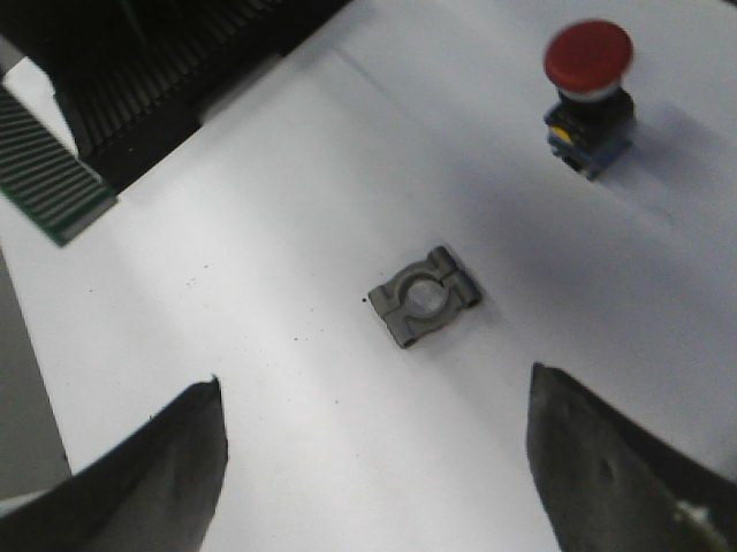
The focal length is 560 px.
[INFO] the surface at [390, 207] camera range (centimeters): 36
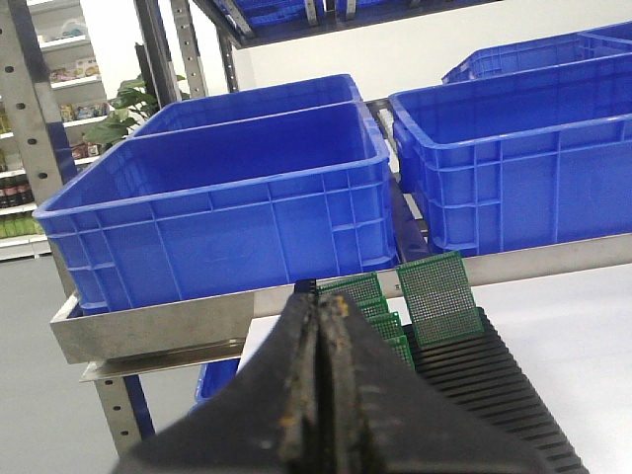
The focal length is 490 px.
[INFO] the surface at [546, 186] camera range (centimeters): 56
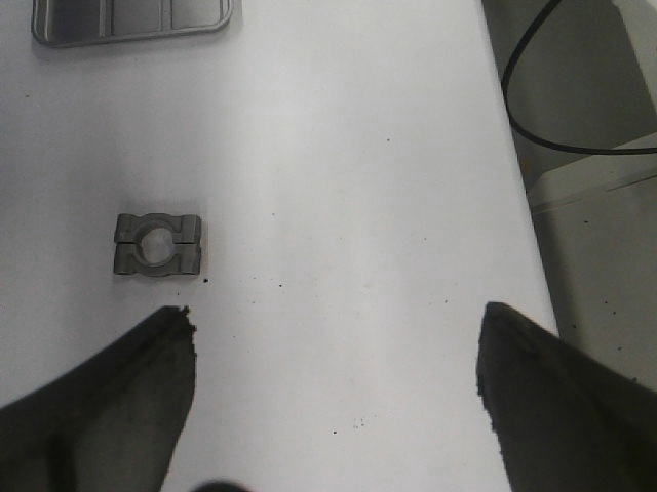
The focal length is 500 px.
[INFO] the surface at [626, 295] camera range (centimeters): 65
